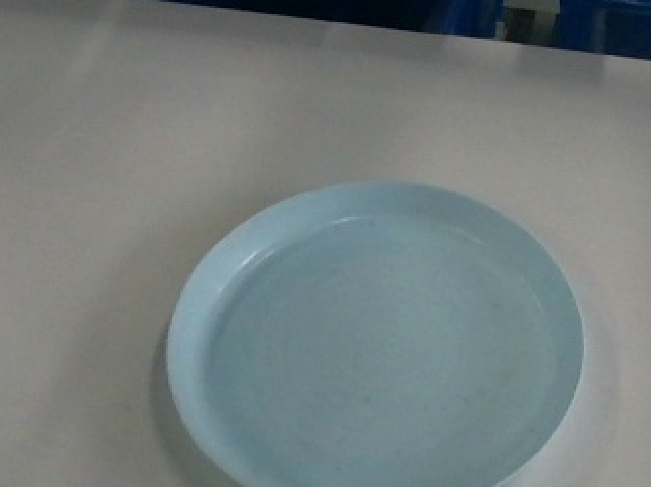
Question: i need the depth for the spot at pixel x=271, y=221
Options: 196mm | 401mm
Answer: 401mm

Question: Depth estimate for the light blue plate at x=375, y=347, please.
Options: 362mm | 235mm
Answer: 362mm

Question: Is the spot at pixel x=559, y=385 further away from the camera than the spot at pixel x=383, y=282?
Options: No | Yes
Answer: No

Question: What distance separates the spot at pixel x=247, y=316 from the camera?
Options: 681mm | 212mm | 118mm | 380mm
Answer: 380mm

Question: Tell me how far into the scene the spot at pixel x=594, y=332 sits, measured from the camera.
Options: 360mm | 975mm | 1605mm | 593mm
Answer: 360mm

